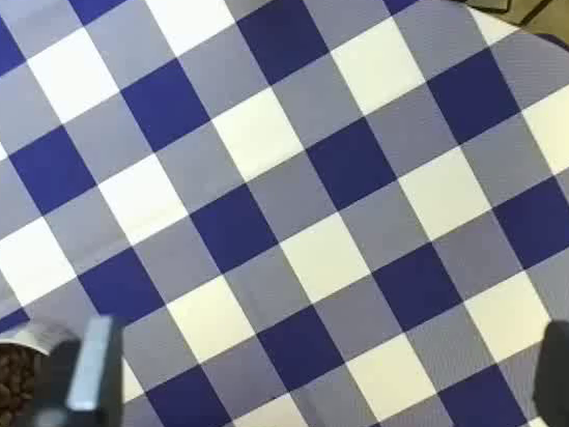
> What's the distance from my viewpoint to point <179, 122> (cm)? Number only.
46.3
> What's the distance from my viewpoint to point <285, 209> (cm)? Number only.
47.2
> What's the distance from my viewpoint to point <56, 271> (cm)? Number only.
46.5
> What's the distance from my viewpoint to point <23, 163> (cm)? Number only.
45.8
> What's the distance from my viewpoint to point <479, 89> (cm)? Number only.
47.6
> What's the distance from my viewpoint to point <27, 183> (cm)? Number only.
45.9
